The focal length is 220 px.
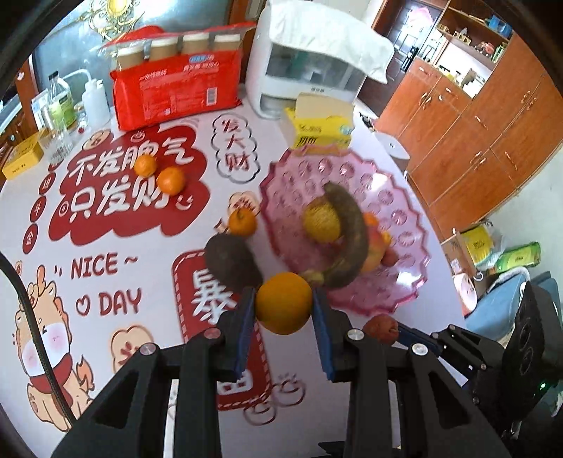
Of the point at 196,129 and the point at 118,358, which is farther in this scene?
the point at 196,129

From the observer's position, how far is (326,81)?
38.1cm

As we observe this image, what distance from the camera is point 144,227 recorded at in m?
0.27

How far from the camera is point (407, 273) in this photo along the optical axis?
280 mm

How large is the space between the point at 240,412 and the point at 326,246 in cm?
25.3

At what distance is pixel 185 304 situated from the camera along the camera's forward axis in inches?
9.56

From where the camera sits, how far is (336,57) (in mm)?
295

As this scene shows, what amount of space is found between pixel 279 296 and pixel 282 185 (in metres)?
0.22

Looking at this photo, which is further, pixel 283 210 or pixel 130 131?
pixel 130 131

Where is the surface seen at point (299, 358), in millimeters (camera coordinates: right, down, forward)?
(25, 151, 244)

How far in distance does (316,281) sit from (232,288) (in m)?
0.10

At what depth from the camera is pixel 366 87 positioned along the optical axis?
2337 millimetres

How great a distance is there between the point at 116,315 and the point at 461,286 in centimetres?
153.5

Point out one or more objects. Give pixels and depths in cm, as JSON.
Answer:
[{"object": "dark avocado", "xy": [230, 260], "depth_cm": 23.2}, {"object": "pink fruit bowl", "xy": [405, 218], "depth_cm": 33.3}, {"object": "browned banana", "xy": [346, 239], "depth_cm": 24.6}, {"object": "tabletop", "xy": [105, 218], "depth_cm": 26.0}]

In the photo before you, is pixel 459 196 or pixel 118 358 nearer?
pixel 118 358

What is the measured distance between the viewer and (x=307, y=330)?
0.26 m

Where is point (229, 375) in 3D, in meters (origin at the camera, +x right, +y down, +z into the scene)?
(-0.018, 0.048, 0.064)

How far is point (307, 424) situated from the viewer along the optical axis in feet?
0.66
